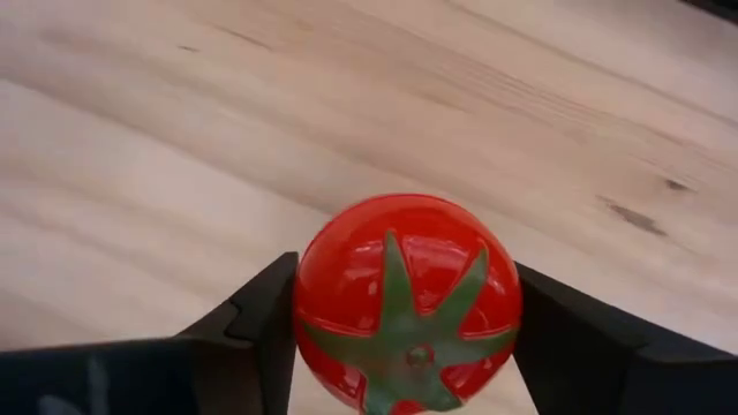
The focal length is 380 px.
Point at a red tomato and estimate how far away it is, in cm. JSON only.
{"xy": [406, 302], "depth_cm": 7.6}
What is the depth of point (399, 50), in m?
0.15
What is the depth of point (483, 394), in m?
0.17
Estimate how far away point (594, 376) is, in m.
0.07
